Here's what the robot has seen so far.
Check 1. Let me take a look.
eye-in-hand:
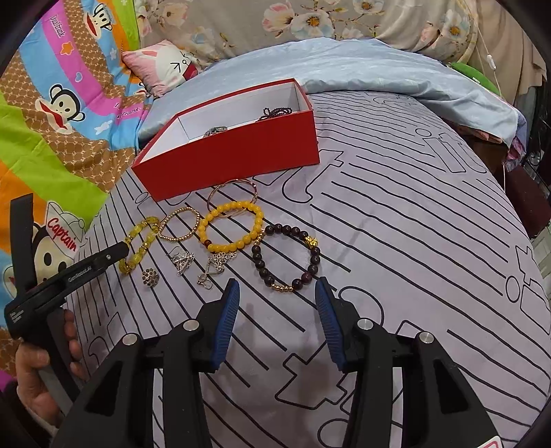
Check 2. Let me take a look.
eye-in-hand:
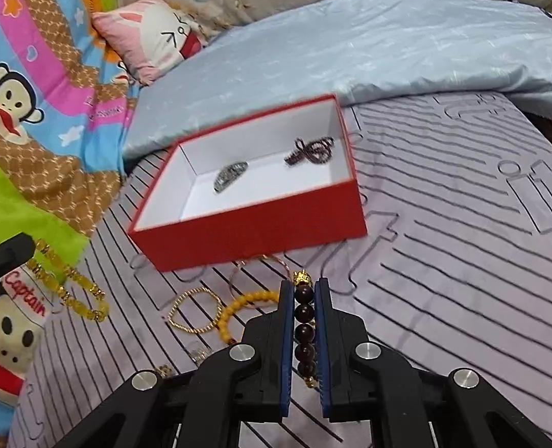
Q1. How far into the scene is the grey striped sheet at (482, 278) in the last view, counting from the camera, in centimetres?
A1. 20.7

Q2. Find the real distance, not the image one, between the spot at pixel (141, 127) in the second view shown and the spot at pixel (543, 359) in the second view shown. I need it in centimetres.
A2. 73.5

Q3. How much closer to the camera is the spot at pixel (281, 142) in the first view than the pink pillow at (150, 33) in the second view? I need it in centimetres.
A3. 66.9

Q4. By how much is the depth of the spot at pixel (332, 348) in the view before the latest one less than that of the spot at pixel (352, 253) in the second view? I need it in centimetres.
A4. 19.6

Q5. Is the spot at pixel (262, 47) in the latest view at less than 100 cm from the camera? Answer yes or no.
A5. Yes.

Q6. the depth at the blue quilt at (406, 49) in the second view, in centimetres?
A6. 49.8

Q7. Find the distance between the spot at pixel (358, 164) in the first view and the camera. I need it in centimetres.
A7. 21.9

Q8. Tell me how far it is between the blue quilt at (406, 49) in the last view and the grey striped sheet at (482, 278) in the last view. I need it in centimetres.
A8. 48.4

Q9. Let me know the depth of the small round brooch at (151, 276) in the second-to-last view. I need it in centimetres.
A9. 18.4

